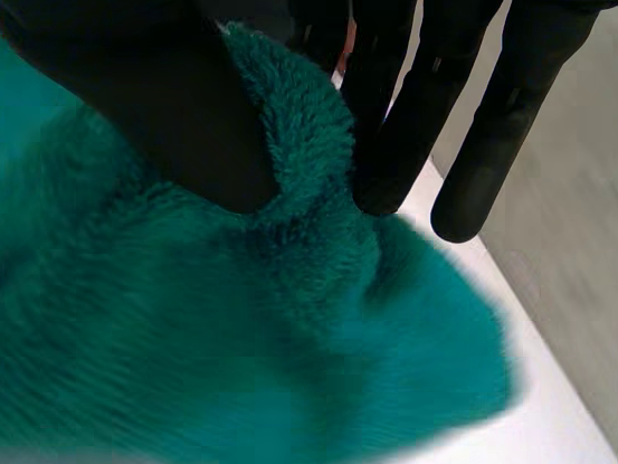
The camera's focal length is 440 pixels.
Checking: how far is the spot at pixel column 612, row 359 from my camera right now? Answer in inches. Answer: 20.2 in.
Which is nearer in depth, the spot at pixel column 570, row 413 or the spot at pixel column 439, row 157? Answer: The spot at pixel column 570, row 413.
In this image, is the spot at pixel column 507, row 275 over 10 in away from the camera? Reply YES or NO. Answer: YES.
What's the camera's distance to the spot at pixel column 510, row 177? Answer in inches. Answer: 24.0 in.
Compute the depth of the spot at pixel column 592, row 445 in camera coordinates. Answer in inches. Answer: 18.4 in.
